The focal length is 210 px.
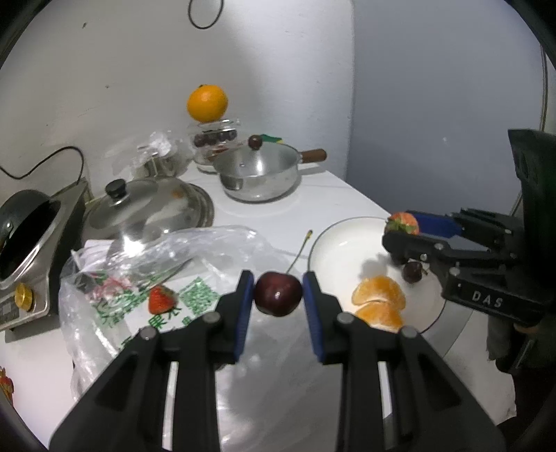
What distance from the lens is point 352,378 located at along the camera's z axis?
0.047 m

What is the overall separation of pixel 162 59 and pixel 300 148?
1.857ft

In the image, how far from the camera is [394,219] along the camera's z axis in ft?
0.496

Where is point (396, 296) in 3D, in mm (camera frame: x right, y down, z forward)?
(131, 79, 197)

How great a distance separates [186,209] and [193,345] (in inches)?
12.54

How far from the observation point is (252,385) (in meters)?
0.164

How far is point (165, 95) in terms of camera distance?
0.444 metres

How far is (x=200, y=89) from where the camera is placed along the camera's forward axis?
0.381m

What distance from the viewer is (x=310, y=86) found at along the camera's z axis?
0.618 m

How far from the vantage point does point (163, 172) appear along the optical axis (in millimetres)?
468

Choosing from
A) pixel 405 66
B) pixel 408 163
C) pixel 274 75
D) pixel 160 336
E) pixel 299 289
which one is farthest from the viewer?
pixel 274 75

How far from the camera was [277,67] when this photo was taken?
53.3cm

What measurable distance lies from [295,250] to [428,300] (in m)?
0.198

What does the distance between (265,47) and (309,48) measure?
0.529 ft

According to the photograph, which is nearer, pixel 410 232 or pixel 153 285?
pixel 410 232

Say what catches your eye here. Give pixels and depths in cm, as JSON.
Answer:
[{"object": "dark cherry", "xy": [278, 294], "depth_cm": 11.0}, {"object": "white plate", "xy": [333, 250], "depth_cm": 28.0}]

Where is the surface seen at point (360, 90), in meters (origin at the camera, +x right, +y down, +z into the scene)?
(0.222, -0.356, 0.451)

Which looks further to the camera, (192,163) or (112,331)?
(192,163)
